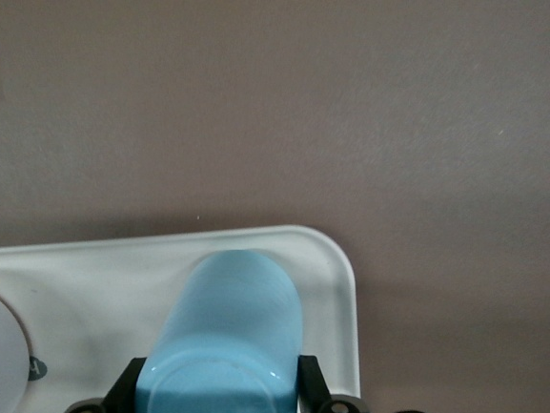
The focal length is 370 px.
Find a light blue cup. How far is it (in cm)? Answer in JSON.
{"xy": [216, 395], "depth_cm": 12.1}
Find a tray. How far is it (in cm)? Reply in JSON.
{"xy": [91, 302], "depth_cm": 21.9}
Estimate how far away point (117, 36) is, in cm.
20.0
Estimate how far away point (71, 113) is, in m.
0.207
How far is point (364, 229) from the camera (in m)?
0.202
